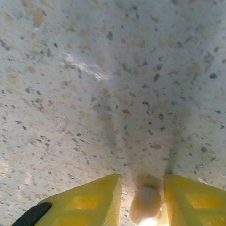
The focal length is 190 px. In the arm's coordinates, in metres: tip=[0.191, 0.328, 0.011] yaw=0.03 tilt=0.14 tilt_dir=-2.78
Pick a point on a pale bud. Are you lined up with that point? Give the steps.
Pale bud: at (145, 204)
Going straight down, the gripper lands at: (143, 183)
Error right in the picture ~ 0.002 m
Error up in the picture ~ -0.007 m
Picture right, in the arm's axes = (cos(yaw), sin(yaw)) = (cos(0.03), sin(0.03)) = (1.000, 0.030)
Picture up, in the arm's axes = (-sin(yaw), cos(yaw)) = (-0.030, 1.000)
Move = error right * picture right + error up * picture up = 0.002 * (1.000, 0.030) + (-0.007) * (-0.030, 1.000) = (0.002, -0.007) m
Target = tip + move = (0.191, 0.328) + (0.002, -0.007) = (0.193, 0.321) m
Length of the move = sqrt(0.002**2 + (-0.007)**2) = 0.007 m
Lined up (within 0.02 m)? 0.007 < 0.02, so yes
